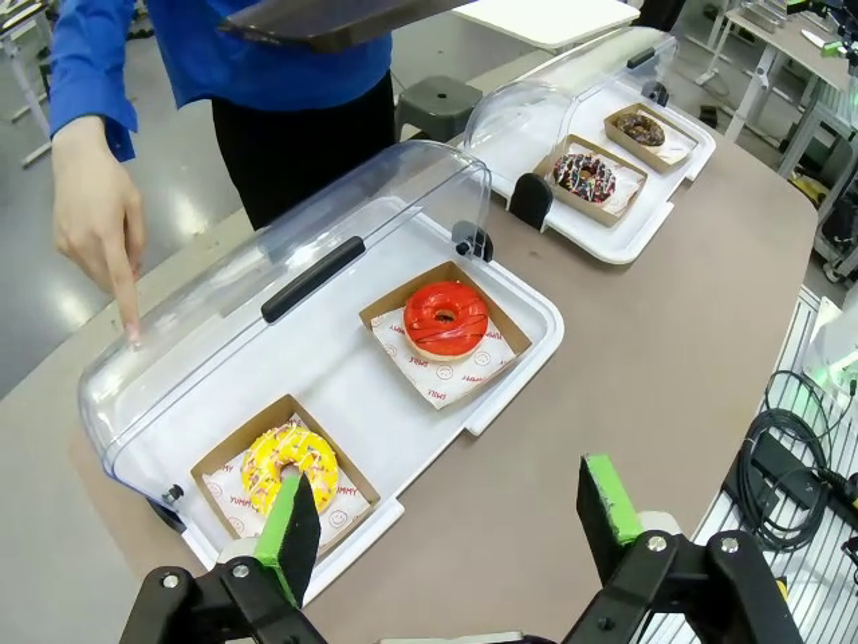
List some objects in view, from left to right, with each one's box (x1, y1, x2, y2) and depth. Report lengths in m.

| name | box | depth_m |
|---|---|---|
| clear plastic lid | [79, 142, 491, 502] | 0.308 |
| white tray | [135, 213, 563, 601] | 0.521 |
| cardboard box | [190, 394, 379, 558] | 0.466 |
| yellow donut | [241, 421, 338, 517] | 0.431 |
| cardboard box | [359, 262, 531, 396] | 0.539 |
| gray stool | [395, 76, 483, 142] | 1.595 |
| red donut | [404, 282, 489, 360] | 0.524 |
| clear plastic lid | [464, 27, 677, 195] | 0.644 |
| white tray | [472, 82, 716, 264] | 0.703 |
| cardboard box | [534, 134, 648, 227] | 0.625 |
| chocolate sprinkle donut | [552, 154, 615, 204] | 0.656 |
| cardboard box | [605, 103, 698, 173] | 0.733 |
| chocolate sprinkle donut | [615, 114, 665, 146] | 0.732 |
| black cable | [736, 370, 858, 551] | 0.542 |

